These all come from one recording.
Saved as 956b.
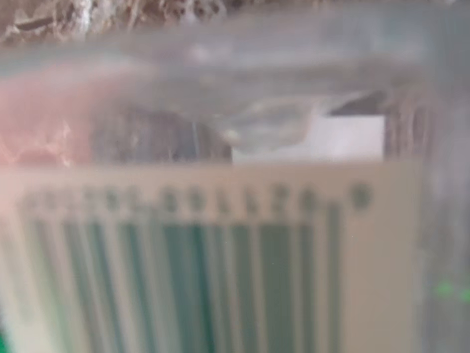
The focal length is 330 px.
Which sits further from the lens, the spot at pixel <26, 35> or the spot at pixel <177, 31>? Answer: The spot at pixel <26, 35>
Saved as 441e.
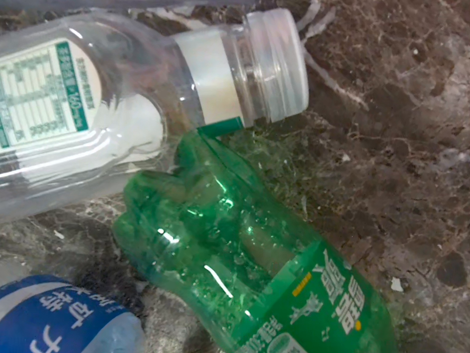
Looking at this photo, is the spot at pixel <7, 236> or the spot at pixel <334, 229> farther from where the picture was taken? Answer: The spot at pixel <7, 236>
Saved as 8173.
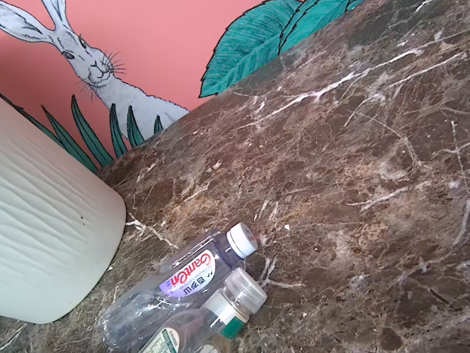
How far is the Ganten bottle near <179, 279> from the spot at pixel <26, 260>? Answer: About 223 millimetres
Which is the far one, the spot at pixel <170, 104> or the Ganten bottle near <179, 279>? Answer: The spot at pixel <170, 104>
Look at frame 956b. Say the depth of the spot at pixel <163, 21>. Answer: About 114 millimetres
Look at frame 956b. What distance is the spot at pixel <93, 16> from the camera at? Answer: About 125 millimetres
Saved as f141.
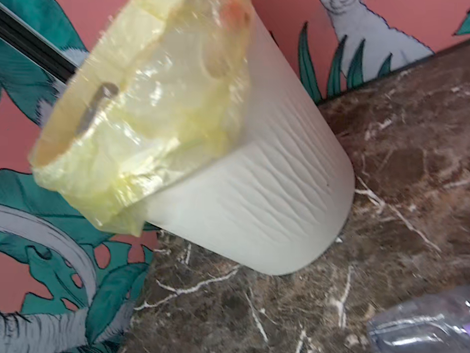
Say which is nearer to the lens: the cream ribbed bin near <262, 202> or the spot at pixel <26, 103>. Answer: The cream ribbed bin near <262, 202>
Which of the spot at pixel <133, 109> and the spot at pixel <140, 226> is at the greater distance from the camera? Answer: The spot at pixel <140, 226>
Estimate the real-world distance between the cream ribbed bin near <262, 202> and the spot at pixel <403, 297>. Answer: About 179 millimetres
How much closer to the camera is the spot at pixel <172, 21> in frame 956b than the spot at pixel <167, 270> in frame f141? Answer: 564 millimetres
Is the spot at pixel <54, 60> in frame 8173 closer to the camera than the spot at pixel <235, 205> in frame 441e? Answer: No
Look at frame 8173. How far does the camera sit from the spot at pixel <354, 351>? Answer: About 244 millimetres
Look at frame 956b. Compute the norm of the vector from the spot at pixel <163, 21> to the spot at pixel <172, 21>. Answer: About 3 millimetres
